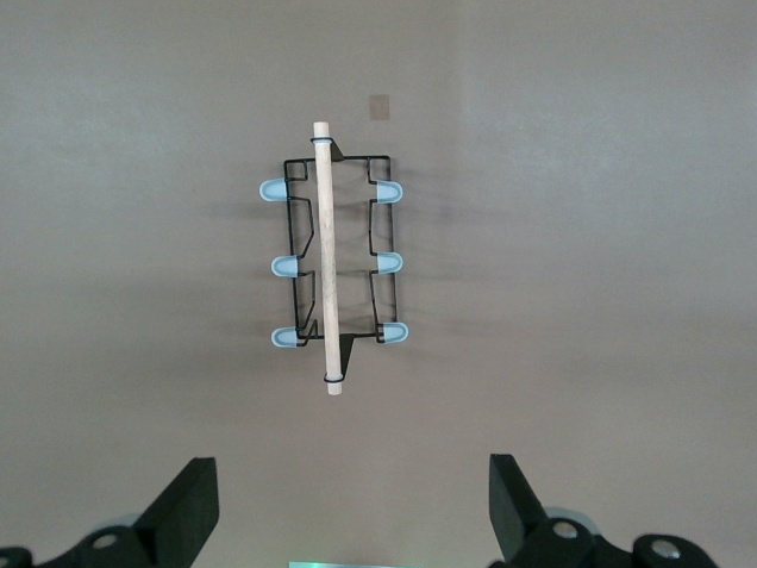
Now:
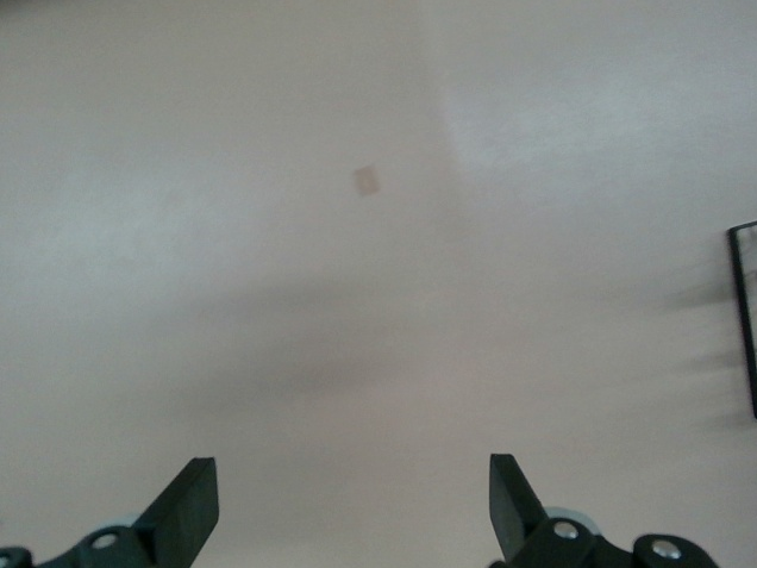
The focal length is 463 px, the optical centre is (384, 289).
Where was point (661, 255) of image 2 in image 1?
[607, 236]
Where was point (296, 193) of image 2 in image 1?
[314, 101]
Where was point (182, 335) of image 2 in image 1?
[169, 208]
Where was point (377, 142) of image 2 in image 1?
[398, 75]
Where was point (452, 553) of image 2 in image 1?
[373, 464]
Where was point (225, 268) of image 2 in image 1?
[228, 154]
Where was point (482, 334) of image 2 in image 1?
[447, 269]
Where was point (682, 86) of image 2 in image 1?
[655, 99]
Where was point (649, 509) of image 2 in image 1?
[548, 452]
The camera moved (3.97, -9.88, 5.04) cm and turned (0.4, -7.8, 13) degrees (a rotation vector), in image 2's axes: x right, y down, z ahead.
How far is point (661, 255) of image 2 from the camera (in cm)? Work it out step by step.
Same point in image 1: (607, 236)
Lens distortion: small
Corrected for the turn = (607, 236) rotated by (-0.4, 7.8, -13) degrees = (670, 175)
Disparity in y = 175 − 255 = -80 px
Pixels from centre = 175 − 289 = -114 px
Depth = (focal length × move down − pixels from centre × move ahead) / disparity = (463 × (-9.88) − (-114) × 5.04) / (-80) = (-4574.44 − (-574.56)) / (-80) = -3999.88 / (-80) = 50.0 cm
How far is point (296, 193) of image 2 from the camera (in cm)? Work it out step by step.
Same point in image 1: (314, 101)
Lens distortion: small
Corrected for the turn = (314, 101) rotated by (-0.4, 7.8, -13) degrees = (338, 121)
Disparity in y = 121 − 193 = -72 px
Pixels from centre = 121 − 289 = -168 px
Depth = (focal length × move down − pixels from centre × move ahead) / disparity = (463 × (-9.88) − (-168) × 5.04) / (-72) = (-4574.44 − (-846.72)) / (-72) = -3727.72 / (-72) = 51.8 cm
